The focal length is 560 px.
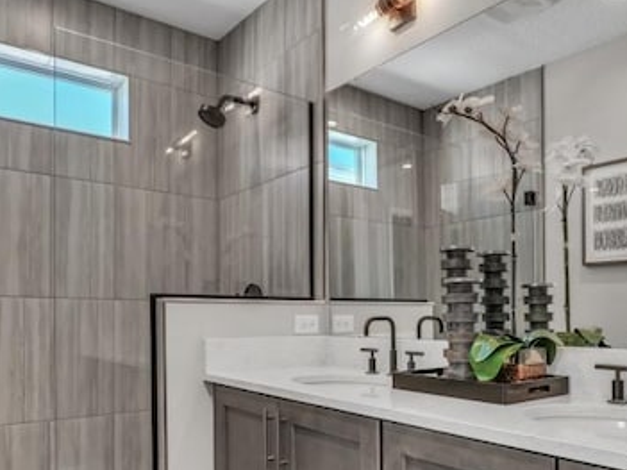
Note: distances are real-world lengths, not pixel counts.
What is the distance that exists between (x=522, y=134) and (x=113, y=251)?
5.49 ft

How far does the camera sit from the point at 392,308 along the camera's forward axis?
2.33 m

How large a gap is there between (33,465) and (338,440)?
6.14 feet

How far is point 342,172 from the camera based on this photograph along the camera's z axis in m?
2.60

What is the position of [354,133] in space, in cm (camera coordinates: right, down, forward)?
(19, -45, 256)

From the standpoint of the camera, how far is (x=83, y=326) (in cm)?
244

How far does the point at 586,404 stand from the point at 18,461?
2494mm

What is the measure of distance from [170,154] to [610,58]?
69.6 inches

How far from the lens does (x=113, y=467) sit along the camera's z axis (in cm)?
244

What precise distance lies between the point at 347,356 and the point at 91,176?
4.29 ft

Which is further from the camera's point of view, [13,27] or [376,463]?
[13,27]

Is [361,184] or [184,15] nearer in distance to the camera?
[361,184]

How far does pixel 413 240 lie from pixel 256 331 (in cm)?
77

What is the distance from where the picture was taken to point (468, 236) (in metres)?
1.94

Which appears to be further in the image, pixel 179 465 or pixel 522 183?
pixel 179 465

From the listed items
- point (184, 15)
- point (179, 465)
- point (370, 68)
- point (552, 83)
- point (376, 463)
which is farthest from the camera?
point (184, 15)

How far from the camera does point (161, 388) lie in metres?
2.11

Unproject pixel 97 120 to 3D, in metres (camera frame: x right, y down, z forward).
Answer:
(-0.88, -0.46, 2.42)

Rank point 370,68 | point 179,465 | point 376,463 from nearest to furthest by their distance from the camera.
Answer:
point 376,463 < point 179,465 < point 370,68

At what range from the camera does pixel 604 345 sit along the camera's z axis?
4.86ft

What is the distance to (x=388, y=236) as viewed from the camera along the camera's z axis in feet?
7.77

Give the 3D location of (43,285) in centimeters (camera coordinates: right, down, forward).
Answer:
(-126, 24, 270)

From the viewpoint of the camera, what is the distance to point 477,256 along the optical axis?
1.79m
